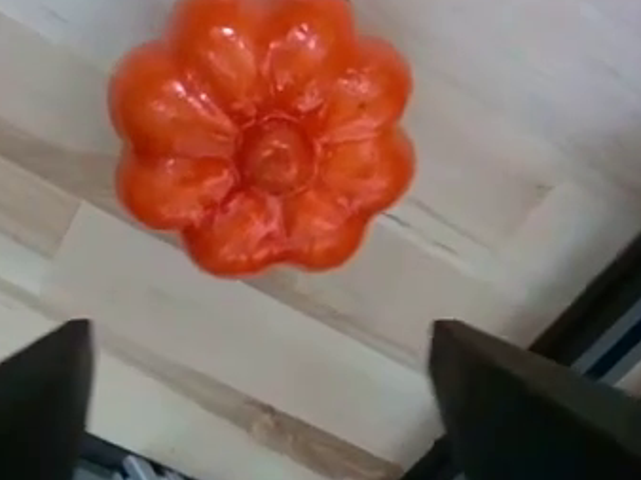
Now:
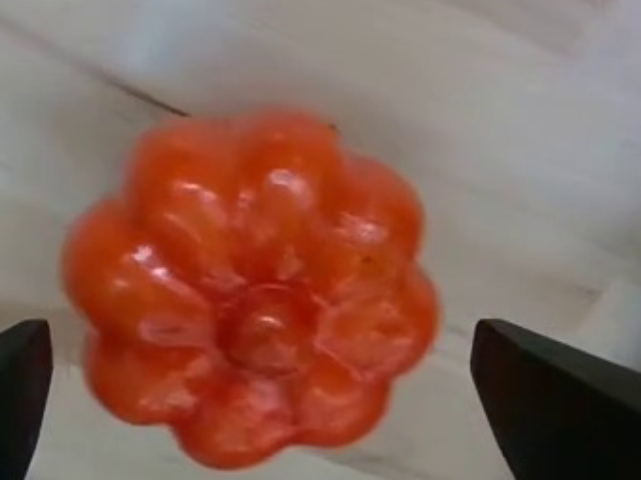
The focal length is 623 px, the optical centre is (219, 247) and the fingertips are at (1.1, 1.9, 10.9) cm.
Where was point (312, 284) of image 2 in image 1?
[317, 121]
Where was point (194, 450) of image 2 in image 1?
[200, 257]
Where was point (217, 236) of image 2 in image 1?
[244, 73]
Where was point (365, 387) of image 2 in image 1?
[346, 217]
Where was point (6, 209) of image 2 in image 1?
[55, 58]
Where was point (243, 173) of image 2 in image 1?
[271, 27]
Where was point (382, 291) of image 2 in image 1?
[370, 136]
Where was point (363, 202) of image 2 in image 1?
[365, 62]
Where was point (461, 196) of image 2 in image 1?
[445, 89]
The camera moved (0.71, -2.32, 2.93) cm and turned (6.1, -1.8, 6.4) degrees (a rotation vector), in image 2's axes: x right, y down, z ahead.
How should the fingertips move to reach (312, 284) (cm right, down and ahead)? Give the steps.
Same point in image 1: (317, 121)
Lens distortion: small
With the camera's turn undone = (317, 121) rotated by (-6.1, 1.8, -6.4) degrees = (324, 177)
Shift in y = 177 − 284 = -107 px
Pixels from centre = 177 − 247 = -70 px
Depth = (focal length × move down − pixels from centre × move ahead) / shift = (623 × (-2.32) − (-70) × 2.93) / (-107) = (-1445.36 − (-205.1)) / (-107) = -1240.26 / (-107) = 11.6 cm
Right of the camera = (x − centre x) × depth / focal length = (312 − 219) × 11.6 / 623 = 1.7 cm
Down from the camera = (y − centre y) × depth / focal length = (284 − 247) × 11.6 / 623 = 0.7 cm
From the fingertips = (right, down, depth) − fingertips = (1.7, 0.7, 11.6) − (1.1, 1.9, 10.9) = (0.6, -1.2, 0.7) cm
Between the fingers? maybe
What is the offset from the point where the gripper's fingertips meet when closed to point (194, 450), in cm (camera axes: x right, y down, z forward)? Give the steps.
Same point in image 1: (200, 257)
Lens distortion: small
With the camera's turn undone = (200, 257) rotated by (-6.1, 1.8, -6.4) degrees = (224, 325)
Shift in y = 325 − 450 = -125 px
Pixels from centre = 325 − 247 = 78 px
Depth = (focal length × move down − pixels from centre × move ahead) / shift = (623 × (-2.32) − 78 × 2.93) / (-125) = (-1445.36 − 228.54) / (-125) = -1673.9 / (-125) = 13.4 cm
Right of the camera = (x − centre x) × depth / focal length = (194 − 219) × 13.4 / 623 = -0.5 cm
Down from the camera = (y − centre y) × depth / focal length = (450 − 247) × 13.4 / 623 = 4.4 cm
From the fingertips = (right, down, depth) − fingertips = (-0.5, 4.4, 13.4) − (1.1, 1.9, 10.9) = (-1.6, 2.5, 2.5) cm
Between the fingers? no
